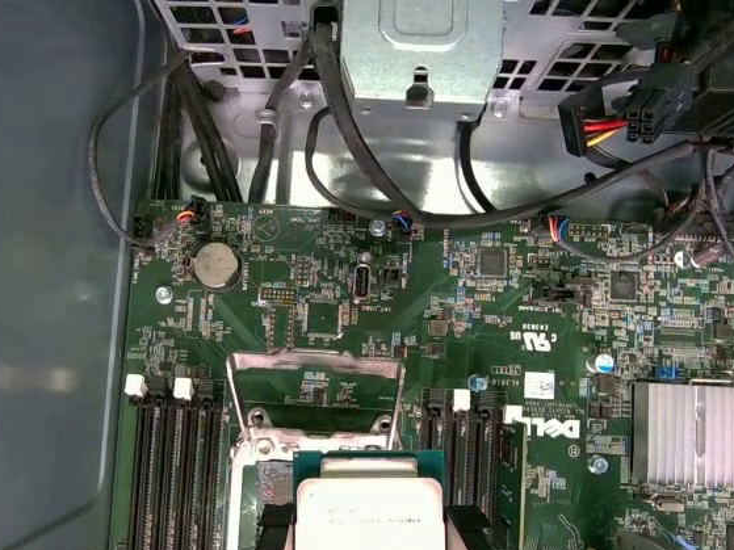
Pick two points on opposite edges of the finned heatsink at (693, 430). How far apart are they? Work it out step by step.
Actual span: about 4.1 cm
Endpoints: (692, 484), (695, 386)
Span in the image = sqrt((695 - 692)^2 + (484 - 386)^2) = 98 px
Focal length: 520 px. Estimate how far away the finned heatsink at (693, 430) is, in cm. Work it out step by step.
Distance = focal length * actual span / span in the image = 520 * 4.1 / 98 = 21.8 cm
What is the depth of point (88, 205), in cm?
19.9
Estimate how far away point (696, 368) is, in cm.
22.5
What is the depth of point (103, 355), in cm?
21.9
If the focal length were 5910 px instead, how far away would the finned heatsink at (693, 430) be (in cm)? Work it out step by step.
Distance = focal length * actual span / span in the image = 5910 * 4.1 / 98 = 247.3 cm
